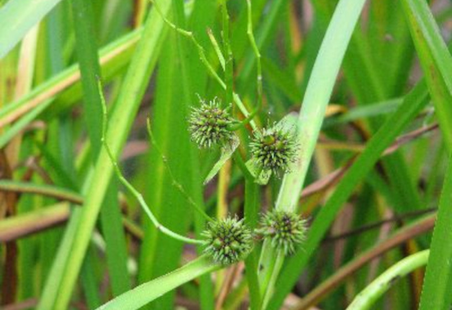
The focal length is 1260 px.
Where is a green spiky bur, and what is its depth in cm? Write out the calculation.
Pixel: (228, 240)
Opposite edges: (204, 241), (252, 239)
Span in the image = √((252 - 204)² + (241 - 239)²) = 48 px
True span ≈ 1.8 cm
Distance from the camera = focal length × true span / span in the image = 1260 × 1.8 / 48 = 47.2 cm
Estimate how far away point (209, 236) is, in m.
0.495
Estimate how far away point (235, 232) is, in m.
0.490
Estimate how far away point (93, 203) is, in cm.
63.3
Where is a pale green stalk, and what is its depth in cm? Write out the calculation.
Pixel: (133, 188)
Opposite edges: (98, 86), (187, 242)
Span in the image = √((187 - 98)² + (242 - 86)²) = 180 px
True span ≈ 7.3 cm
Distance from the camera = focal length × true span / span in the image = 1260 × 7.3 / 180 = 51.1 cm
